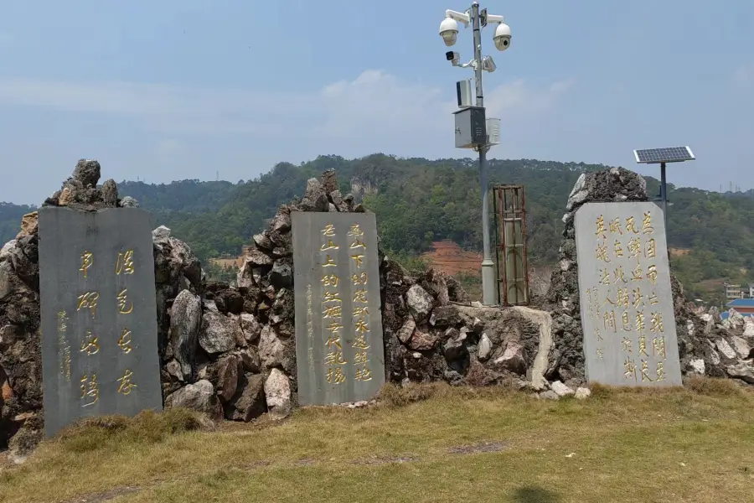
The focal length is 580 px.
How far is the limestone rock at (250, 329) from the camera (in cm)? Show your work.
Endpoints: (243, 312), (252, 342)
Real span ≈ 39.2 cm
Span in pixels = √((252 - 243)² + (342 - 312)²) = 31 px
Distance from the camera = focal length × real span / span in pixels = 580 × 39.2 / 31 = 733.4 cm
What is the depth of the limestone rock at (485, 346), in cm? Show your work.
Endpoints: (486, 333), (480, 360)
Real span ≈ 37.3 cm
Span in pixels = √((486 - 480)² + (360 - 333)²) = 28 px
Distance from the camera = focal length × real span / span in pixels = 580 × 37.3 / 28 = 772.6 cm
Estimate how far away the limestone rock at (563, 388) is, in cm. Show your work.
Endpoints: (552, 382), (572, 395)
Real span ≈ 31.1 cm
Span in pixels = √((572 - 552)² + (395 - 382)²) = 24 px
Distance from the camera = focal length × real span / span in pixels = 580 × 31.1 / 24 = 751.6 cm
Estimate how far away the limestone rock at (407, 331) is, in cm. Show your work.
Endpoints: (414, 319), (400, 340)
Real span ≈ 33.5 cm
Span in pixels = √((414 - 400)² + (340 - 319)²) = 25 px
Distance from the camera = focal length × real span / span in pixels = 580 × 33.5 / 25 = 777.2 cm
